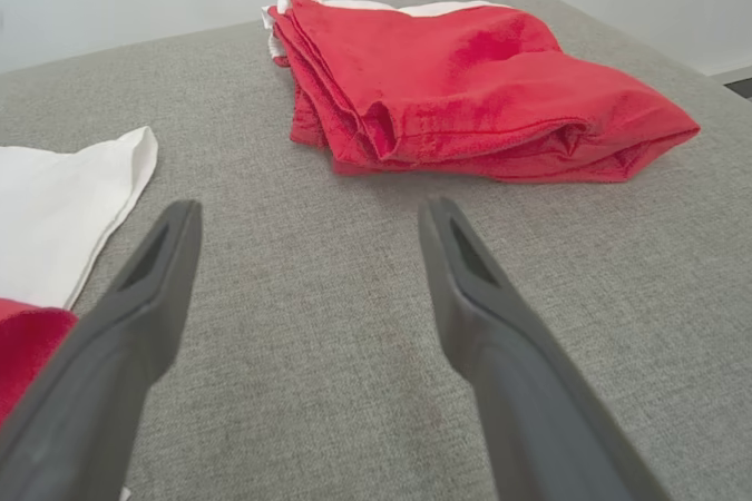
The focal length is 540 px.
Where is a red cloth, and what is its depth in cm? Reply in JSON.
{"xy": [414, 111], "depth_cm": 19.5}
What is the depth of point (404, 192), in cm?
23.6
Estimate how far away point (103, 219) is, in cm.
23.3
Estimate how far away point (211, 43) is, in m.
0.398
